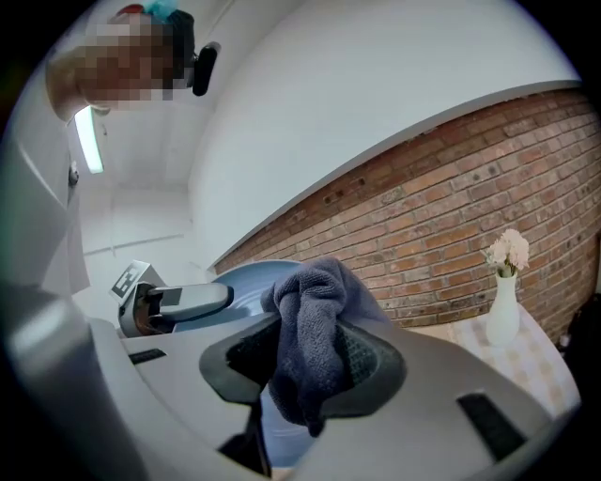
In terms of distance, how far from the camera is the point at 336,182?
70.7 centimetres

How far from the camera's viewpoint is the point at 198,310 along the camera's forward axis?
11.2 centimetres

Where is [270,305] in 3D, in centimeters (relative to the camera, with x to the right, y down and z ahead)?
(-2.3, 5.1, 10.1)

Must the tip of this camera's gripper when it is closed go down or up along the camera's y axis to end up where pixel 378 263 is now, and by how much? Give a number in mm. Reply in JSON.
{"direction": "down", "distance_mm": 68}

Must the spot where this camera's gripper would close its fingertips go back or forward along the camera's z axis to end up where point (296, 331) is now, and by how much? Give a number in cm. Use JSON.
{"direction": "back", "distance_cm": 2.1}

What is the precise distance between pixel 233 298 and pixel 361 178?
70.4 centimetres

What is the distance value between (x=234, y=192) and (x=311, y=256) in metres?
0.912

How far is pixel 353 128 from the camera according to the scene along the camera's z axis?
0.472m

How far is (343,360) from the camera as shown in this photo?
0.245ft

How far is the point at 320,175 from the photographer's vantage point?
611mm

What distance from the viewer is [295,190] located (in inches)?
28.53

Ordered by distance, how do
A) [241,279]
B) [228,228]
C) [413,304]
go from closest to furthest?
[241,279] → [413,304] → [228,228]

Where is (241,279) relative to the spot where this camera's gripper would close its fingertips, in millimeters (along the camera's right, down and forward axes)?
(-73, 2, 74)

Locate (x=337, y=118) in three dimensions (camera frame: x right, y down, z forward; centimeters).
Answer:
(16.1, -52.7, 50.4)

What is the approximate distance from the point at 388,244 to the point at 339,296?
625 millimetres

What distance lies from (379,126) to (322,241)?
62.8cm

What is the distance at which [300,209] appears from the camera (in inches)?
35.13

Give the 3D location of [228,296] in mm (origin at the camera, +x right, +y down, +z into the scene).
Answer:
(-72, 58, 127)

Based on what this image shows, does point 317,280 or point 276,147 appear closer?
point 317,280

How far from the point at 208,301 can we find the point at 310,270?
0.349ft

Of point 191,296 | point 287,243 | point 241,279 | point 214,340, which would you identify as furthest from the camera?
point 287,243

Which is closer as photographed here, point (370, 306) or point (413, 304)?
point (370, 306)

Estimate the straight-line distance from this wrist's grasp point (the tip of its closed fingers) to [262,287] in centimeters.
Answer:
9.7

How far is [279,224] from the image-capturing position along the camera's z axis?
104.4 centimetres

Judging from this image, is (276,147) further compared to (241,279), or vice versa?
(276,147)

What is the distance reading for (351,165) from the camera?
56.8 centimetres

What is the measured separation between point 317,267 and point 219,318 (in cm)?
15.2
